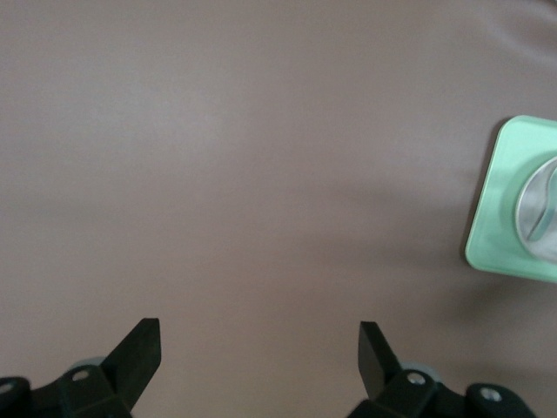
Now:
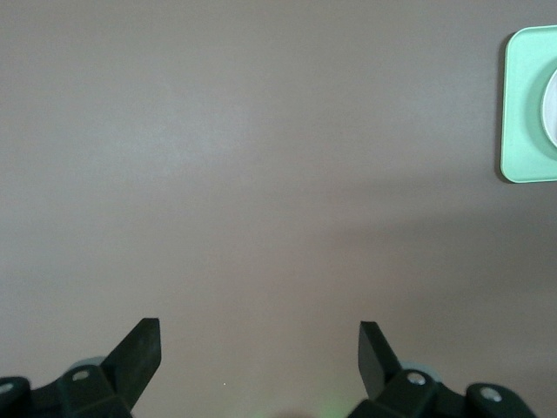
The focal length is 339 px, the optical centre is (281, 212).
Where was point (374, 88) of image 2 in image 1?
[359, 136]
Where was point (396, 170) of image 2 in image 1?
[361, 226]
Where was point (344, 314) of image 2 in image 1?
[272, 362]
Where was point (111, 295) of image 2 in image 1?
[19, 288]
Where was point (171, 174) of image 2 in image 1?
[117, 172]
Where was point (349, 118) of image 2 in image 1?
[325, 161]
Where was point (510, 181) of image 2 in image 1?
[472, 265]
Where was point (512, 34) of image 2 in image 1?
[508, 118]
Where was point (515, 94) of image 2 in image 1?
[497, 179]
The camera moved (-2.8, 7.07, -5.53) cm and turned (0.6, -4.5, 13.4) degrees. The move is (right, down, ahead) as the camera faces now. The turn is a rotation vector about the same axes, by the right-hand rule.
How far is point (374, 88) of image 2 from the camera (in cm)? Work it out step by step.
Same point in image 1: (359, 136)
Lens distortion: small
Without the rotation = (359, 136) rotated by (-0.6, 4.5, -13.4) degrees = (367, 119)
Shift in y = 119 - 88 = 31 px
Pixels from centre = 119 - 212 = -93 px
Depth = (focal length * move down - pixels from centre * move ahead) / shift = (339 * 7.07 - (-93) * (-5.53)) / 31 = (2396.73 - 514.29) / 31 = 1882.44 / 31 = 60.7 cm
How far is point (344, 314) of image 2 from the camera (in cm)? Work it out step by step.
Same point in image 1: (272, 362)
Lens distortion: small
Without the rotation = (272, 362) rotated by (-0.6, 4.5, -13.4) degrees = (334, 362)
Shift in y = 362 - 314 = 48 px
Pixels from centre = 362 - 212 = 150 px
Depth = (focal length * move down - pixels from centre * move ahead) / shift = (339 * 7.07 - 150 * (-5.53)) / 48 = (2396.73 - (-829.5)) / 48 = 3226.23 / 48 = 67.2 cm
